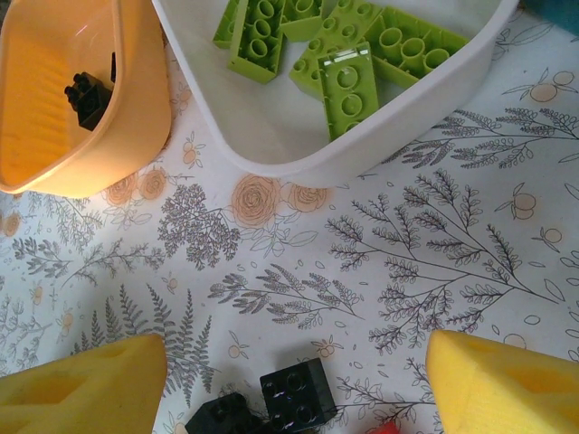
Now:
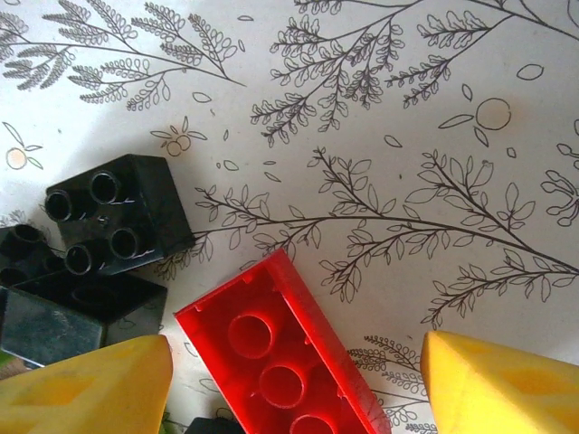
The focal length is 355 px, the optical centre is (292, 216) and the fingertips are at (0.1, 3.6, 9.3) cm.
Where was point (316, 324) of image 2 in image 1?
out of view
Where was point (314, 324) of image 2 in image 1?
out of view
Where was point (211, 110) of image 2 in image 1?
[345, 332]
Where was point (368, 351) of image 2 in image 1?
out of view
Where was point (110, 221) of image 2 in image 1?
[294, 399]
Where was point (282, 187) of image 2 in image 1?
[389, 381]
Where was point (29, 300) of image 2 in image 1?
out of view
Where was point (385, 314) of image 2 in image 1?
out of view
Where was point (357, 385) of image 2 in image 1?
out of view
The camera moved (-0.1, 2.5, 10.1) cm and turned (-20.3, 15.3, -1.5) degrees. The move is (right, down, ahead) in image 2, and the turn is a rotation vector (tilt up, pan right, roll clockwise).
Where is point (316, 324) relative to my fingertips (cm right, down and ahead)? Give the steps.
Same point in image 1: out of view, so can't triangulate
Depth by eye: about 9.6 cm
Right of the camera = (x - centre x) * depth / focal length = (316 - 292) * 9.6 / 355 = 0.6 cm
Down from the camera = (y - centre y) * depth / focal length = (324 - 216) * 9.6 / 355 = 2.9 cm
From the fingertips = (right, down, depth) - fingertips = (0.6, 2.9, 9.6) - (0.1, 3.6, 9.3) = (0.5, -0.7, 0.3) cm
Between the fingers? yes
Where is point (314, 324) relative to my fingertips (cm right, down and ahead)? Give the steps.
Same point in image 1: out of view, so can't triangulate
Depth by eye: about 9.4 cm
Right of the camera = (x - centre x) * depth / focal length = (314 - 292) * 9.4 / 355 = 0.6 cm
Down from the camera = (y - centre y) * depth / focal length = (324 - 216) * 9.4 / 355 = 2.9 cm
From the fingertips = (right, down, depth) - fingertips = (0.6, 2.9, 9.4) - (0.1, 3.6, 9.3) = (0.5, -0.7, 0.1) cm
Between the fingers? yes
